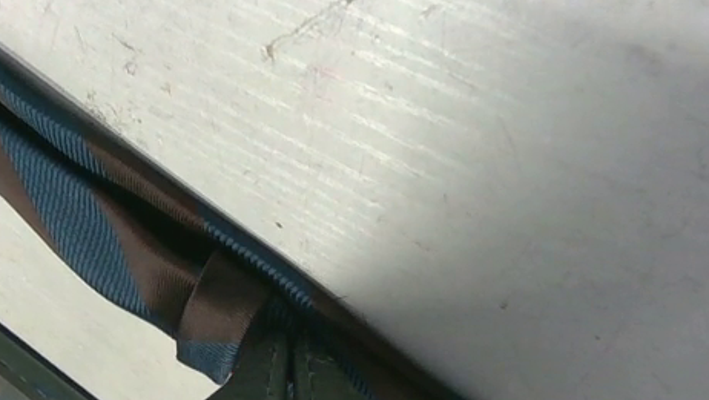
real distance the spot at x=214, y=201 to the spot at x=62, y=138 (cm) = 4
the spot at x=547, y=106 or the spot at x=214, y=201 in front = spot at x=547, y=106
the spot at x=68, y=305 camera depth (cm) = 25
